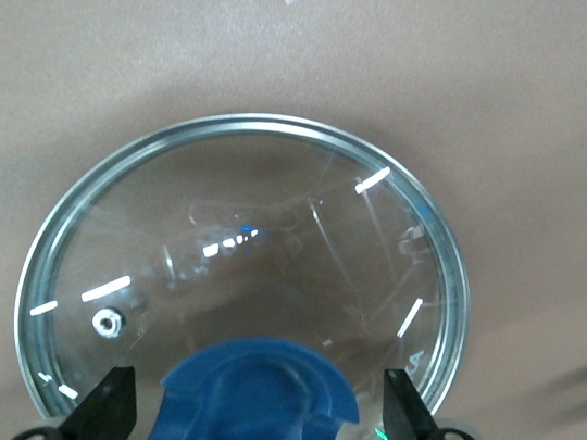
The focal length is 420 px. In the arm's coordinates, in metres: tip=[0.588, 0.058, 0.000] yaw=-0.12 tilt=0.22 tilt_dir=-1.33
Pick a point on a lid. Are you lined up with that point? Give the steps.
Lid: at (225, 228)
Where the gripper would land: (261, 358)
Error right in the image ≈ -0.012 m
Error up in the image ≈ 0.057 m
Image right, in the arm's axes = (cos(yaw), sin(yaw)) = (cos(-0.12), sin(-0.12)) = (0.993, -0.120)
Image up, in the arm's axes = (-sin(yaw), cos(yaw)) = (0.120, 0.993)
Move = error right · image right + error up · image up = -0.012 · (0.993, -0.120) + 0.057 · (0.120, 0.993) = (-0.005, 0.058) m
Target = tip + move = (0.588, 0.058) + (-0.005, 0.058) = (0.583, 0.116) m
Distance to move = √((-0.005)² + 0.058²) = 0.058 m
Lined up (within 0.02 m)? 0.058 ≥ 0.02, so no
